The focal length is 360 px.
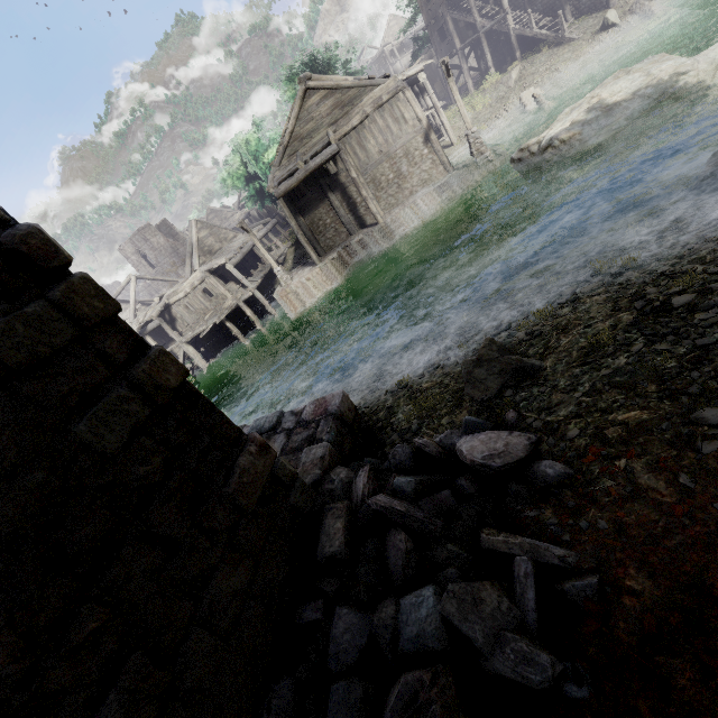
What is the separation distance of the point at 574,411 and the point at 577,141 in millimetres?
12857

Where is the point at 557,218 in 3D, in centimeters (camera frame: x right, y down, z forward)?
(636, -453, 1154)

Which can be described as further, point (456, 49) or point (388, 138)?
point (456, 49)

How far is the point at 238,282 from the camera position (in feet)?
98.8

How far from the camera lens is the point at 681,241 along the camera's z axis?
6.32m

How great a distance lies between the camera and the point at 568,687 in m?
2.23

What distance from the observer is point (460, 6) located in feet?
94.8

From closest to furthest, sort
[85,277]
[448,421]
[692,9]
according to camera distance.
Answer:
1. [85,277]
2. [448,421]
3. [692,9]

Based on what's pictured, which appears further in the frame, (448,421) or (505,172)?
(505,172)

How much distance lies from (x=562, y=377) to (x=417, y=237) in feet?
53.2

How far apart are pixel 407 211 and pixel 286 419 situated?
17.8 metres

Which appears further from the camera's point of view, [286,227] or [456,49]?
[286,227]

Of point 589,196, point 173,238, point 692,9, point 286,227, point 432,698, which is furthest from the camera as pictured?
point 286,227

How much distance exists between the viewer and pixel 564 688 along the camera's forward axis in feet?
7.31

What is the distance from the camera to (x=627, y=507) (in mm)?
2986

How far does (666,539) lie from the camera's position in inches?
103

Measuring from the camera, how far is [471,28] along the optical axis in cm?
2983

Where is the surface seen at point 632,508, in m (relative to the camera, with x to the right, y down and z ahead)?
(2.25, 1.23, 2.96)

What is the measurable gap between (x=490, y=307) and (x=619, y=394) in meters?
5.19

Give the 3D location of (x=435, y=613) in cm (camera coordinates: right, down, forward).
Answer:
(56, 186, 263)

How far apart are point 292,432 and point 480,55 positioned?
38.4 metres

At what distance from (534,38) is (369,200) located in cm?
2036

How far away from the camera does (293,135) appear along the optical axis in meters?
21.6
